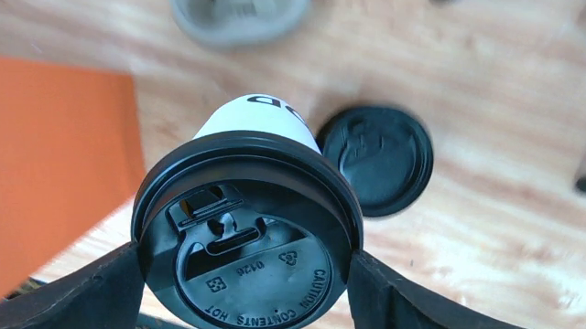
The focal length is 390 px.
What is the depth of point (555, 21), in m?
0.353
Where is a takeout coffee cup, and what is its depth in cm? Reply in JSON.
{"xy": [256, 115], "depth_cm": 17.3}
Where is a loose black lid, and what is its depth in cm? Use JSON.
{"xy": [378, 158], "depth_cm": 32.5}
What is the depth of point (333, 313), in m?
0.429
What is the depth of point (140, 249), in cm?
13.9
